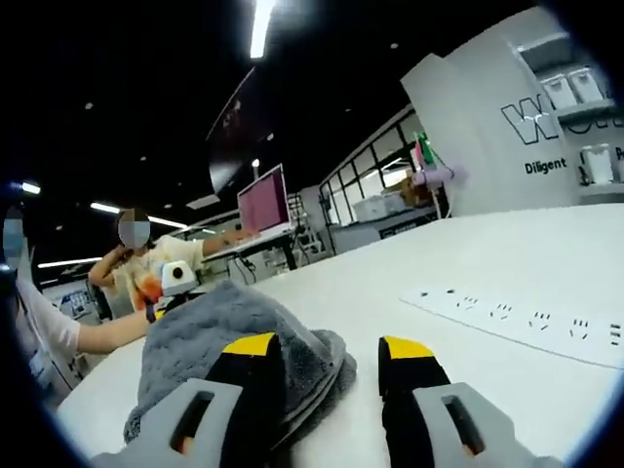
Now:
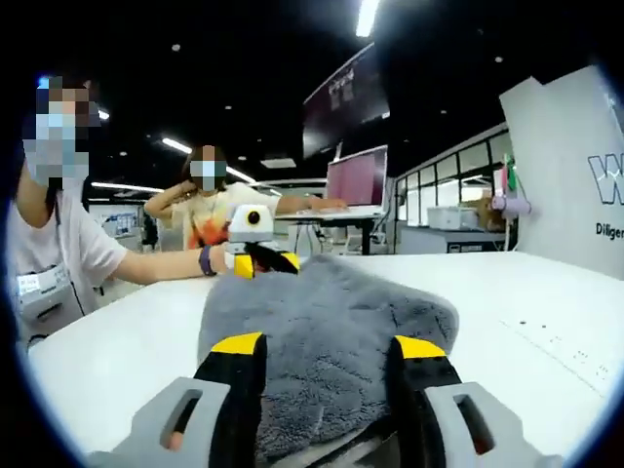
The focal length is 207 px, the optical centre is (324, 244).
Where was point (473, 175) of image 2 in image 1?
[391, 160]
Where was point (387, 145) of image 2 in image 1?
[282, 164]
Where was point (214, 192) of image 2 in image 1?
[145, 250]
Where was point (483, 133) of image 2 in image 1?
[391, 119]
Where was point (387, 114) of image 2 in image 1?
[271, 136]
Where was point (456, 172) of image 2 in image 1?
[374, 162]
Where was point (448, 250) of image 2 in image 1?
[382, 237]
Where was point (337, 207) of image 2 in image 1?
[249, 235]
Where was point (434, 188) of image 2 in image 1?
[357, 184]
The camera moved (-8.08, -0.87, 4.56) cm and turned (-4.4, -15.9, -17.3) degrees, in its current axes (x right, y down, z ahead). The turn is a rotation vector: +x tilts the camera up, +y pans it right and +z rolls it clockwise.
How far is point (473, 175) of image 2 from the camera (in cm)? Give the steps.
In image 1: (391, 160)
Lens distortion: too large to triangulate
Depth by eye ≈ 321.4 cm
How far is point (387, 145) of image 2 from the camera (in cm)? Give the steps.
In image 1: (282, 164)
Lens distortion: too large to triangulate
Depth by eye ≈ 67.2 cm
